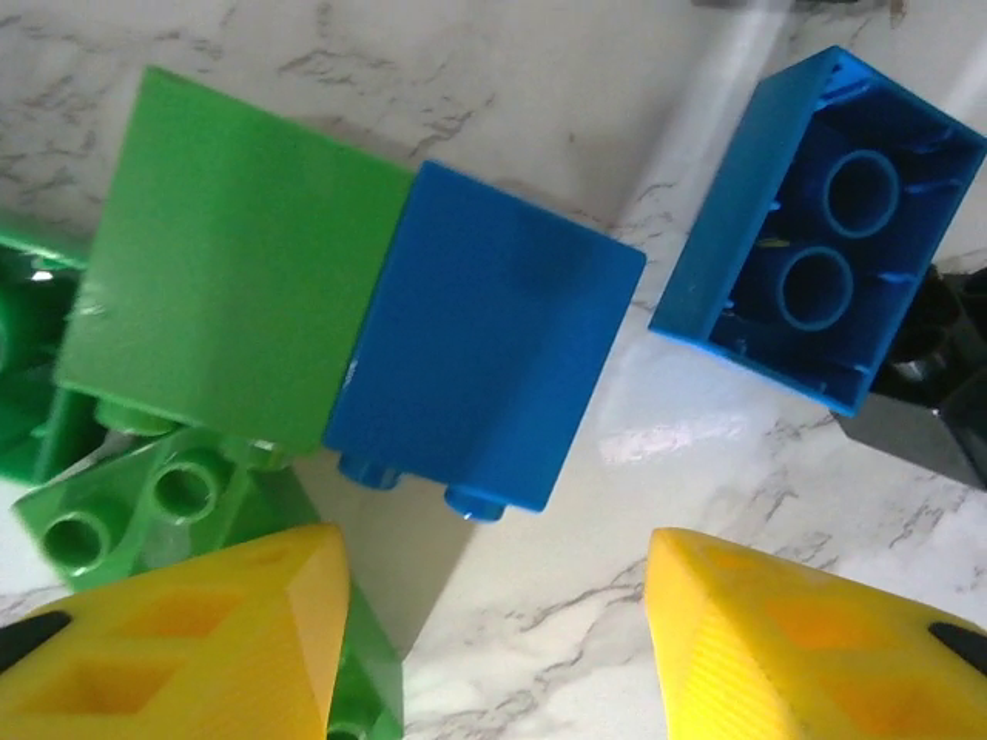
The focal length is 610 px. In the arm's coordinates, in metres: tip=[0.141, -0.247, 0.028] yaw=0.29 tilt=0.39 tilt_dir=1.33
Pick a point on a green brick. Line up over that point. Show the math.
Green brick: at (232, 285)
Going straight down, the gripper lands at: (476, 502)
Gap right in the image: about -0.035 m
Gap up in the image: about 0.043 m
Image right, in the arm's axes = (cos(yaw), sin(yaw)) = (cos(0.29), sin(0.29)) = (0.958, 0.286)
Image up, in the arm's axes = (-sin(yaw), cos(yaw)) = (-0.286, 0.958)
Move = gap right * image right + gap up * image up = -0.035 * (0.958, 0.286) + 0.043 * (-0.286, 0.958) = (-0.046, 0.031) m
Goal = tip + move = (0.141, -0.247) + (-0.046, 0.031) = (0.095, -0.216) m
Length of the move = sqrt((-0.046)^2 + 0.031^2) = 0.055 m
Lined up to begin with (within 0.02 m)? 0.055 >= 0.02, so no
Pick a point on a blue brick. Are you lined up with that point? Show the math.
Blue brick: at (486, 355)
Going straight down, the gripper lands at: (476, 502)
Gap right in the image: about -0.004 m
Gap up in the image: about 0.035 m
Image right, in the arm's axes = (cos(yaw), sin(yaw)) = (cos(0.29), sin(0.29)) = (0.958, 0.286)
Image up, in the arm's axes = (-sin(yaw), cos(yaw)) = (-0.286, 0.958)
Move = gap right * image right + gap up * image up = -0.004 * (0.958, 0.286) + 0.035 * (-0.286, 0.958) = (-0.014, 0.032) m
Goal = tip + move = (0.141, -0.247) + (-0.014, 0.032) = (0.127, -0.215) m
Length of the move = sqrt((-0.014)^2 + 0.032^2) = 0.035 m
Lined up (within 0.02 m)? 0.035 >= 0.02, so no
